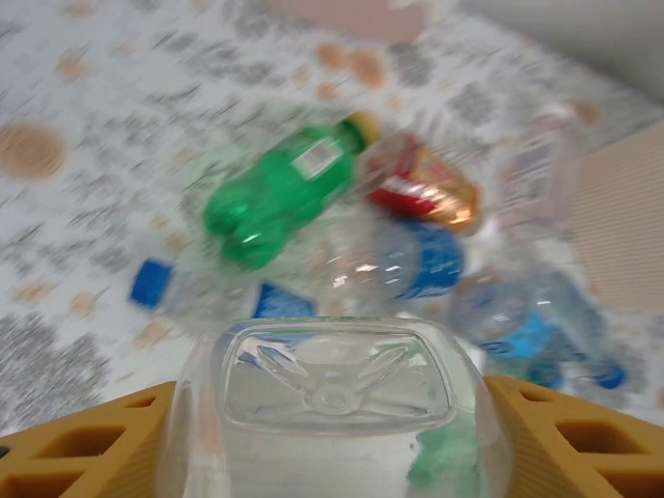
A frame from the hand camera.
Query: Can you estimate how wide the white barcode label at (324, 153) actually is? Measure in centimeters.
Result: 1.8 cm
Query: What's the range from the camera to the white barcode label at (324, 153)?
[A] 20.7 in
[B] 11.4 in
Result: [B]
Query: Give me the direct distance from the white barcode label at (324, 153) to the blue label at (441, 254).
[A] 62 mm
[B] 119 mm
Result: [B]
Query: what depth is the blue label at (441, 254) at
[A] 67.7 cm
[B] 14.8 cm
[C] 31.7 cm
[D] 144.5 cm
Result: [C]
